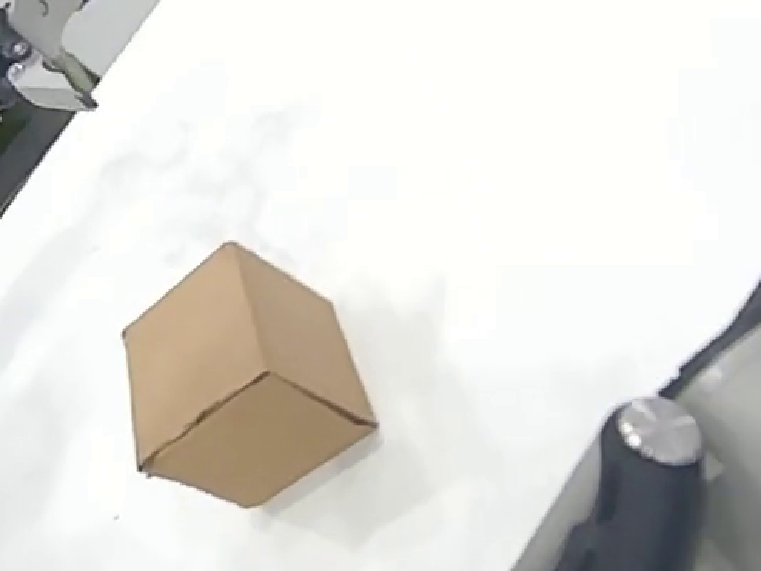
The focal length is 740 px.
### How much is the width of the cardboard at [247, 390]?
4.7 in

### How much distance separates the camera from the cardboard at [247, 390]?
12.0 in

